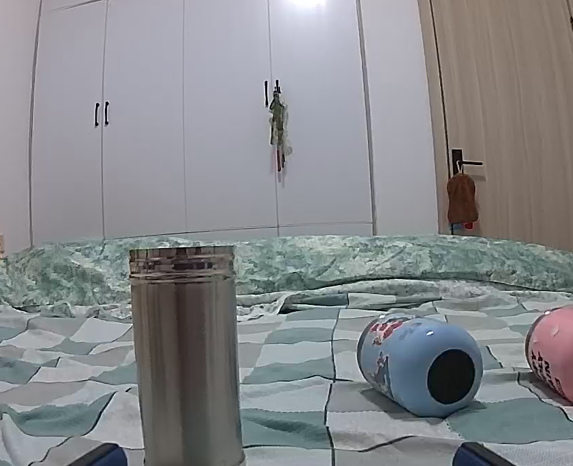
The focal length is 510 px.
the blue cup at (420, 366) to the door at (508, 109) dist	7.5ft
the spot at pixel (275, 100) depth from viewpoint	7.8ft
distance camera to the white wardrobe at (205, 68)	7.9ft
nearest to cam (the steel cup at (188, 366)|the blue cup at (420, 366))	the steel cup
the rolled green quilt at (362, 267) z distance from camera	3.7ft
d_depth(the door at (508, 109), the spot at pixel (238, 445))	6.7ft
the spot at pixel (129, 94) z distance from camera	8.0ft
